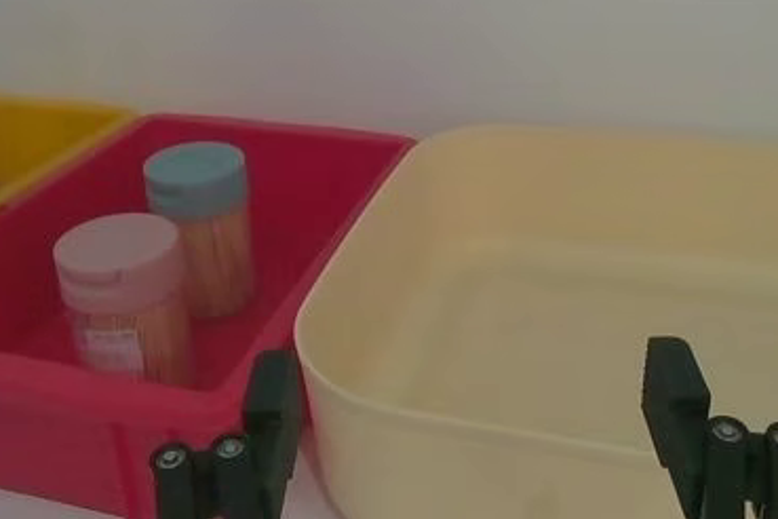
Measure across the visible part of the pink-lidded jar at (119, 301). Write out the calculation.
Actual span ≈ 4.4 cm
Edges: (68, 306), (181, 297)
Span in pixels = sqrt((181 - 68)^2 + (306 - 297)^2) = 113 px
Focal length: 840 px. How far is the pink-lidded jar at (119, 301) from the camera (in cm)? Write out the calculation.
Distance = focal length * actual span / span in pixels = 840 * 4.4 / 113 = 32.7 cm
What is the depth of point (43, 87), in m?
0.602
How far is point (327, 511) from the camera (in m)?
0.319
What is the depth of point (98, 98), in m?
0.593
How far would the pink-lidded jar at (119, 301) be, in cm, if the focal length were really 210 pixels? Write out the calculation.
Distance = focal length * actual span / span in pixels = 210 * 4.4 / 113 = 8.2 cm
